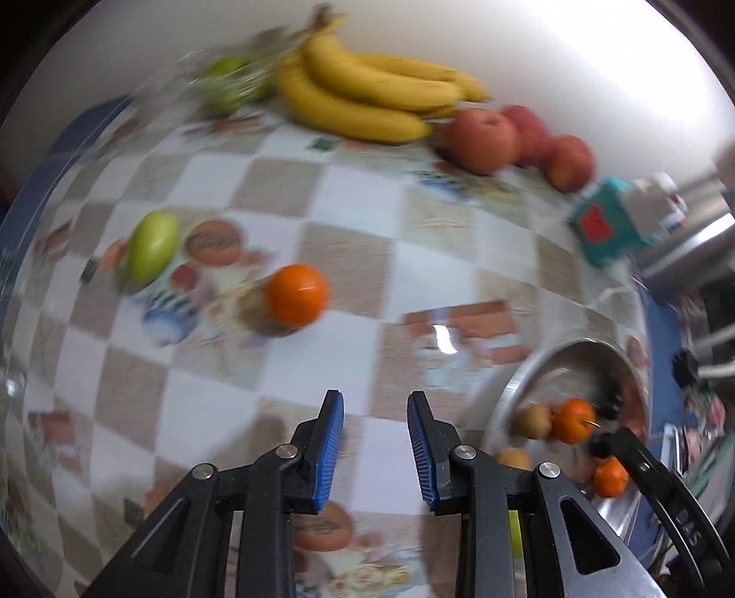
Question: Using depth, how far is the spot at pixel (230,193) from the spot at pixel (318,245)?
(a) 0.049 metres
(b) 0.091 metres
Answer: (b)

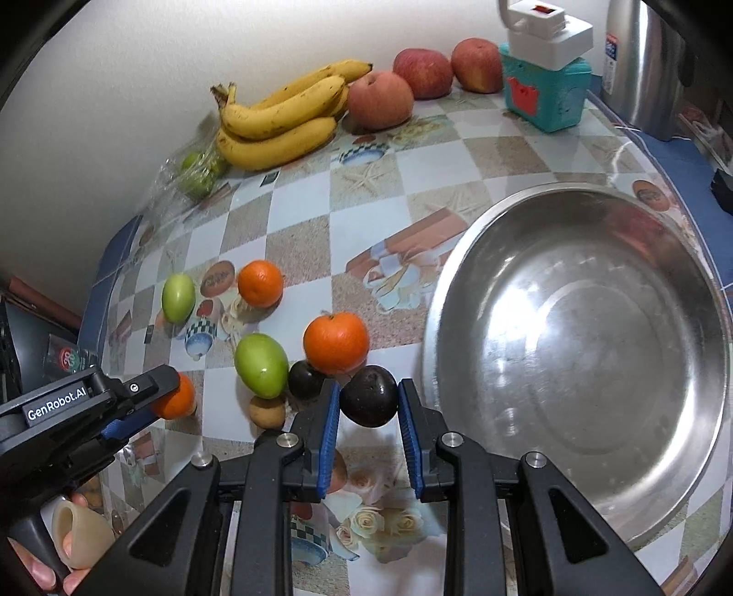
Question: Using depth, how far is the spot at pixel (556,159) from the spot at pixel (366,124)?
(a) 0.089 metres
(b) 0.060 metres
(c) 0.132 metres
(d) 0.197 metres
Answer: (d)

